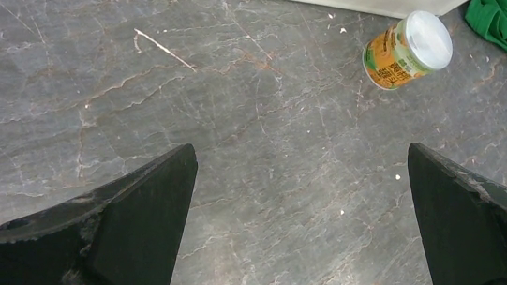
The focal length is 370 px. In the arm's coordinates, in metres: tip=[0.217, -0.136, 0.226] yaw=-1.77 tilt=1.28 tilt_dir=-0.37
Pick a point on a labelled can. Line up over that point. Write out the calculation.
Labelled can: pixel (413, 49)
Where the gripper would land: (182, 201)
Offset right in the picture: about 0.221 m
Offset up in the picture: about 0.171 m
Picture right, in the arm's axes = (cos(yaw), sin(yaw)) = (cos(-1.77), sin(-1.77)) = (-0.198, -0.980)
Picture up, in the arm's axes = (-sin(yaw), cos(yaw)) = (0.980, -0.198)
Move = offset right * picture right + offset up * picture up = 0.221 * (-0.198, -0.980) + 0.171 * (0.980, -0.198) = (0.124, -0.250) m
Target = tip + move = (0.217, -0.136) + (0.124, -0.250) = (0.341, -0.386) m
Length of the move = sqrt(0.124^2 + (-0.250)^2) = 0.279 m
Lined up before the move (within 0.02 m)? 0.279 >= 0.02, so no
